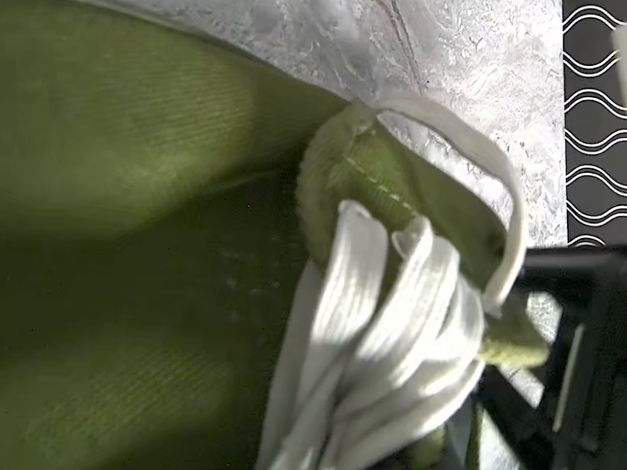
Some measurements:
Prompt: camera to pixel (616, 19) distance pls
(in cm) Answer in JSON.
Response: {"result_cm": 43.7}

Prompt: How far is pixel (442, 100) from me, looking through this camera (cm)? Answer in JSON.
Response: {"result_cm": 24.3}

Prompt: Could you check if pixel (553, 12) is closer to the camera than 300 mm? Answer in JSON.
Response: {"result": false}

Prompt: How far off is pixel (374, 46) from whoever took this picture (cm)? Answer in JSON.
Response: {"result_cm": 19.2}

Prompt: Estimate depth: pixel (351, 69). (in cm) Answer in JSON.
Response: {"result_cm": 18.3}

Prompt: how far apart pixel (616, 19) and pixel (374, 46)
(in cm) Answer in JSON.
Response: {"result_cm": 39.4}

